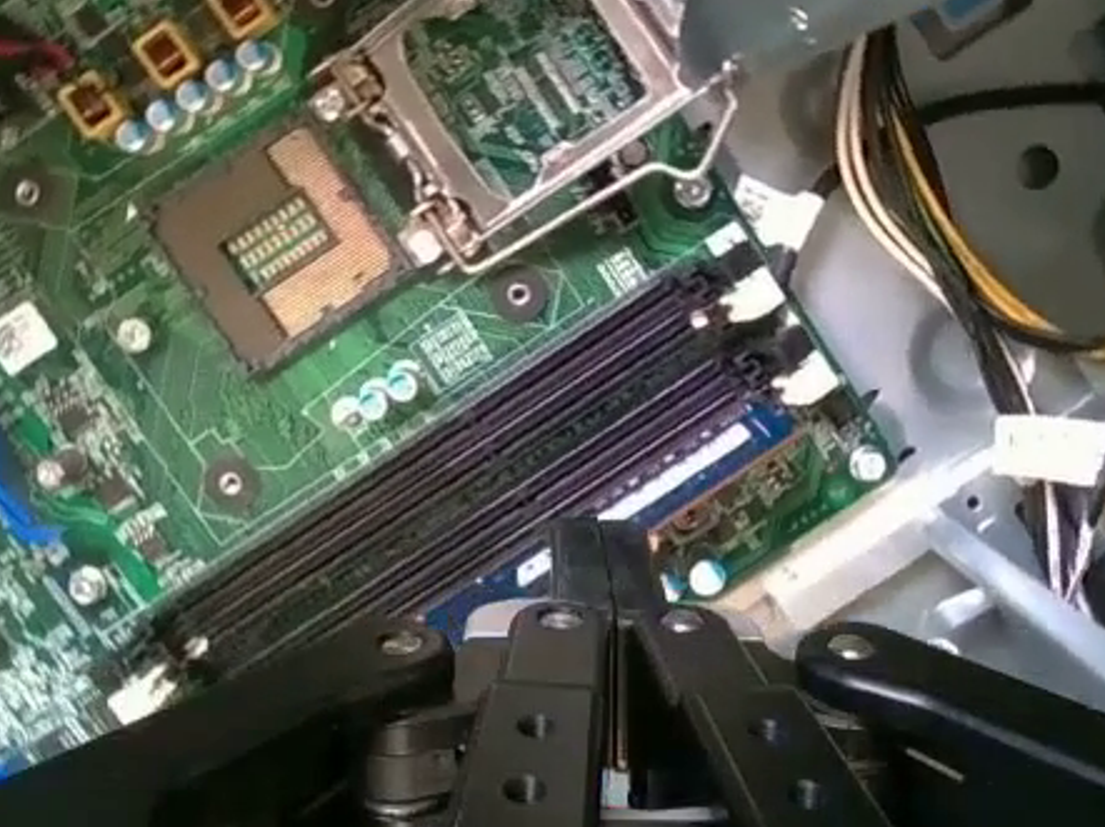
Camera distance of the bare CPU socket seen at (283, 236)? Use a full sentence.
From where the picture was taken, the bare CPU socket seen at (283, 236) is about 20.8 centimetres away.
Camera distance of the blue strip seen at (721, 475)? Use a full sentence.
From where the picture was taken, the blue strip seen at (721, 475) is about 18.2 centimetres away.
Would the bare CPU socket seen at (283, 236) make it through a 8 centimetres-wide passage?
Yes
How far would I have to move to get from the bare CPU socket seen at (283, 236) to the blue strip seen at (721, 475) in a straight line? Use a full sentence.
The vector from the bare CPU socket seen at (283, 236) to the blue strip seen at (721, 475) has a length of 10.2 centimetres.
